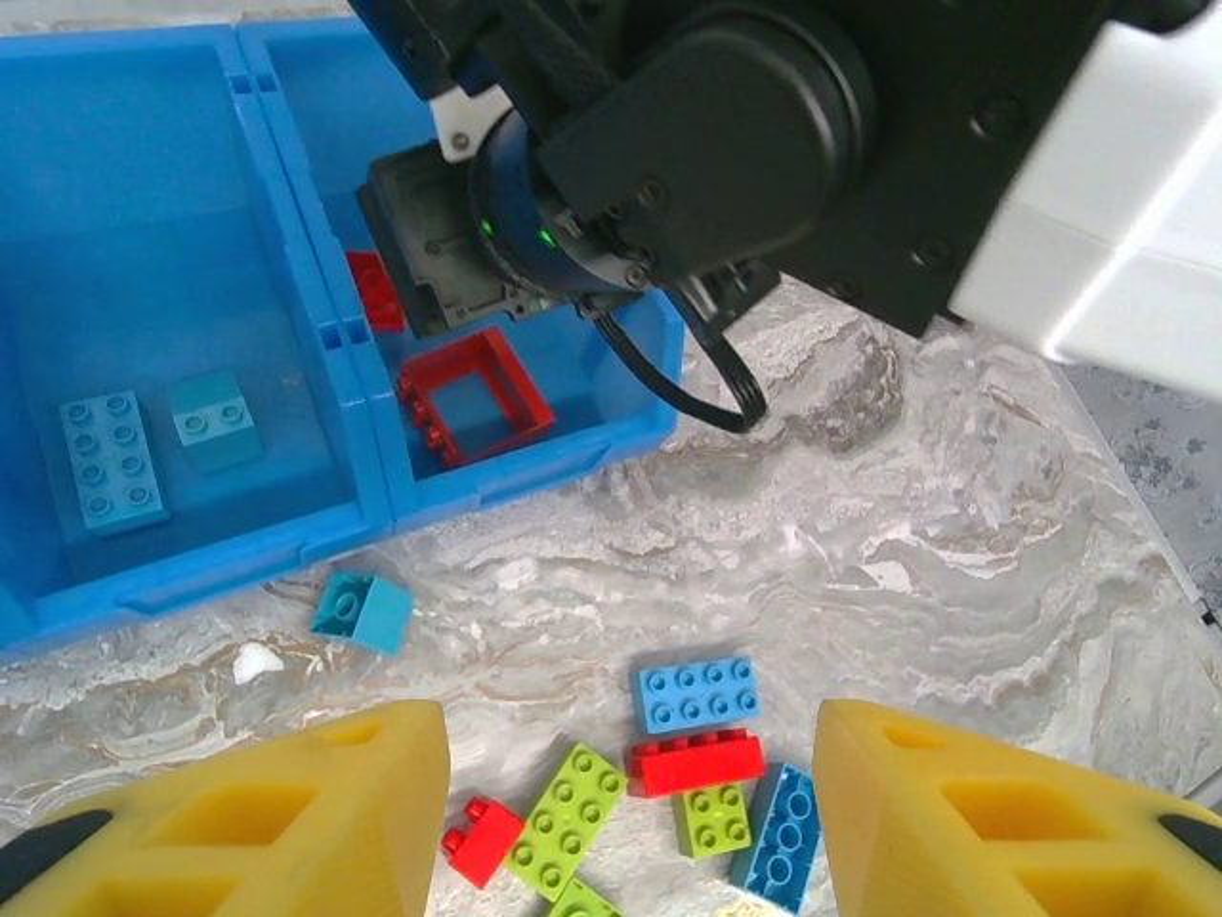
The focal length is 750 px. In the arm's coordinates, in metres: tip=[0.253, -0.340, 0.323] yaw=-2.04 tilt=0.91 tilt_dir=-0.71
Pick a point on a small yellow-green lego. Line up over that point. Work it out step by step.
Small yellow-green lego: at (587, 788)
Spot straight below the gripper: (441, 785)
Error right in the picture ≈ 0.067 m
Error up in the picture ≈ -0.001 m
Picture right, in the arm's axes = (cos(yaw), sin(yaw)) = (cos(-2.04), sin(-2.04)) = (-0.452, -0.892)
Picture up, in the arm's axes = (-sin(yaw), cos(yaw)) = (0.892, -0.452)
Move = error right × picture right + error up × picture up = 0.067 × (-0.452, -0.892) + (-0.001) × (0.892, -0.452) = (-0.031, -0.059) m
New position = tip + move = (0.253, -0.340) + (-0.031, -0.059) = (0.222, -0.399) m
Length of the move = √((-0.031)² + (-0.059)²) = 0.067 m
Already lined up (within 0.02 m)? 0.067 ≥ 0.02, so no
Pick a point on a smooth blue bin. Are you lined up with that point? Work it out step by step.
Smooth blue bin: at (184, 167)
Spot straight below the gripper: (441, 785)
Error right in the picture ≈ -0.167 m
Error up in the picture ≈ 0.292 m
Picture right, in the arm's axes = (cos(yaw), sin(yaw)) = (cos(-2.04), sin(-2.04)) = (-0.452, -0.892)
Picture up, in the arm's axes = (-sin(yaw), cos(yaw)) = (0.892, -0.452)
Move = error right × picture right + error up × picture up = -0.167 × (-0.452, -0.892) + 0.292 × (0.892, -0.452) = (0.336, 0.017) m
New position = tip + move = (0.253, -0.340) + (0.336, 0.017) = (0.589, -0.323) m
Length of the move = √(0.336² + 0.017²) = 0.336 m
Lined up (within 0.02 m)? 0.336 ≥ 0.02, so no
